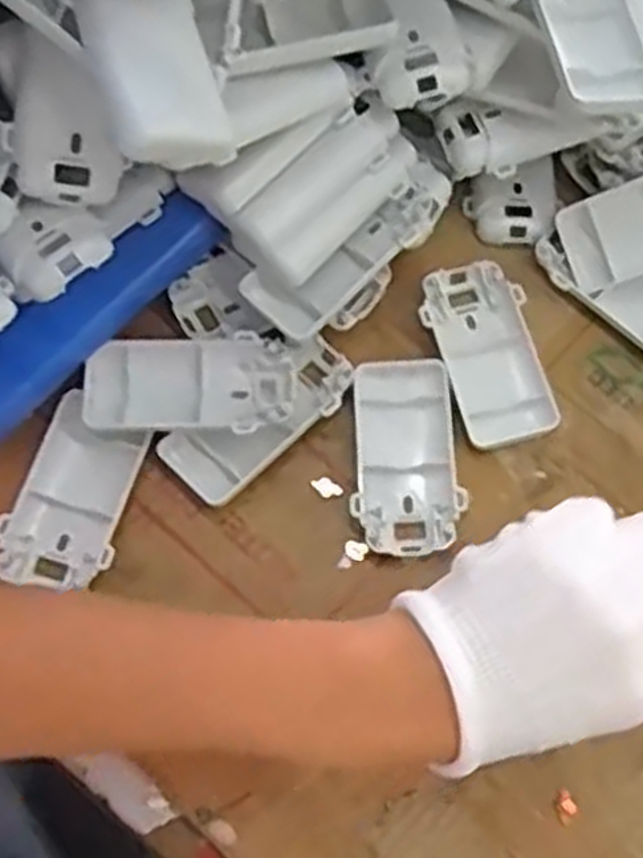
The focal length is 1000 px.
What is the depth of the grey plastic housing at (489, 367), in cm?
50.0
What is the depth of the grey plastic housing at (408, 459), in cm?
48.1
